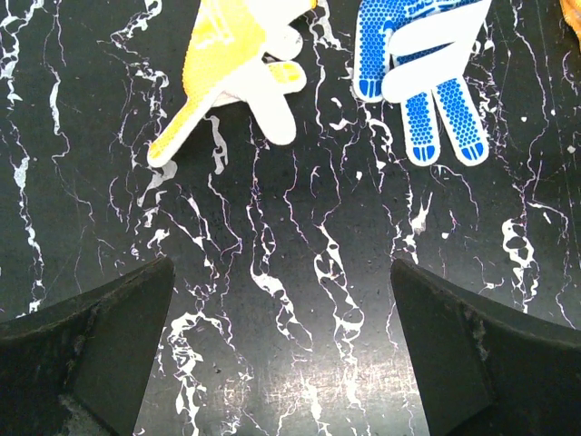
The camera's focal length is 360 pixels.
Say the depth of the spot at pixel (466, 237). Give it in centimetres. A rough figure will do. about 31 centimetres
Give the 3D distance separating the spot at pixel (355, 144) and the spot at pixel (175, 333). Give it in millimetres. about 226 millimetres
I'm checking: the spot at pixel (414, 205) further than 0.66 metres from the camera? no
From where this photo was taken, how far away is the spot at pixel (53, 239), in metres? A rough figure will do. about 0.31 metres
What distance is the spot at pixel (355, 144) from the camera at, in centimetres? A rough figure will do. about 31 centimetres
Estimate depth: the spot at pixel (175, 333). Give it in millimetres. about 305 millimetres
